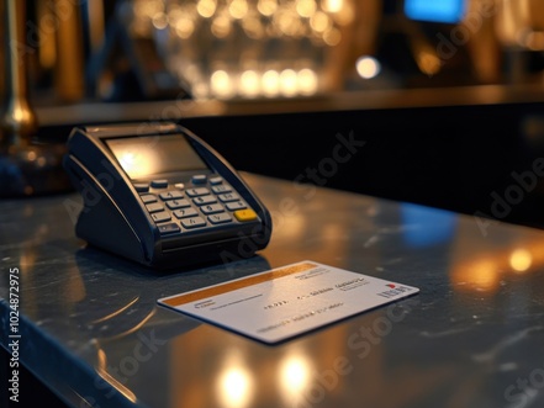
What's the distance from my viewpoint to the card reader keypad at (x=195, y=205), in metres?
~0.500 m
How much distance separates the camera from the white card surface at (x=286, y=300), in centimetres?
~43.9 cm
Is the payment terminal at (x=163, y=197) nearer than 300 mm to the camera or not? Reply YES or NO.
NO
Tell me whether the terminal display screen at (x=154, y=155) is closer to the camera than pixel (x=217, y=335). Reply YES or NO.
NO
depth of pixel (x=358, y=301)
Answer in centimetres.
~43.8 cm
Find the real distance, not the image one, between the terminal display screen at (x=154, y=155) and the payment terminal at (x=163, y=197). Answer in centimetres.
~3.5 cm
